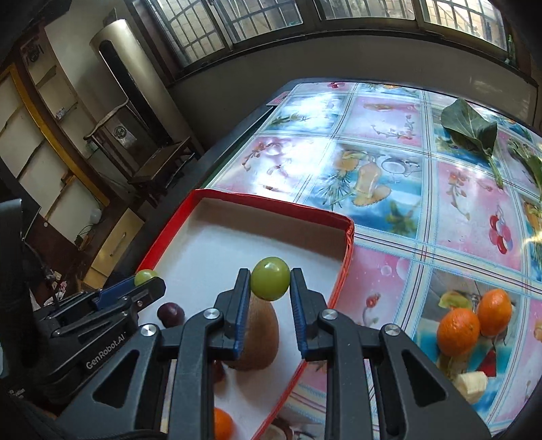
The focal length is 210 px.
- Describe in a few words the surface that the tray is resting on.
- a table with a colourful patterned covering
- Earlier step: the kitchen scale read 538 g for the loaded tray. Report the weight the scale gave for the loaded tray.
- 538 g
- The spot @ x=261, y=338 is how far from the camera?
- 12.0 centimetres.
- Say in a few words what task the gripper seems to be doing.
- moving a small green fruit
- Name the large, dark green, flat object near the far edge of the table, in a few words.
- a leaf
